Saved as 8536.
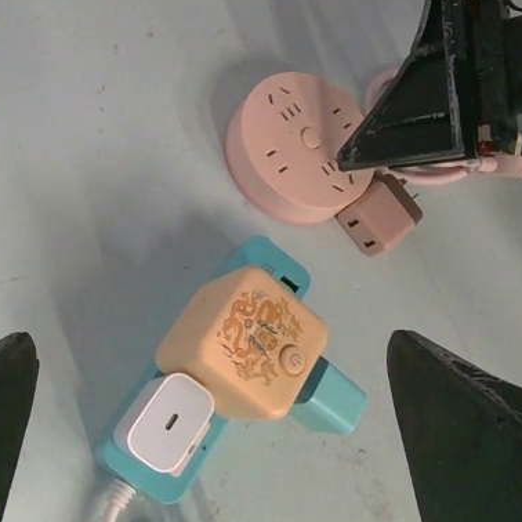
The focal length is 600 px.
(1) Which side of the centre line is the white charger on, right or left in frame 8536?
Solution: Left
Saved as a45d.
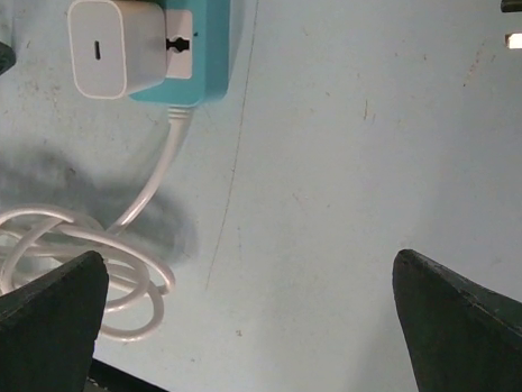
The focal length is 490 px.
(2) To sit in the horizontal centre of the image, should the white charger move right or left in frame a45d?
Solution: Right
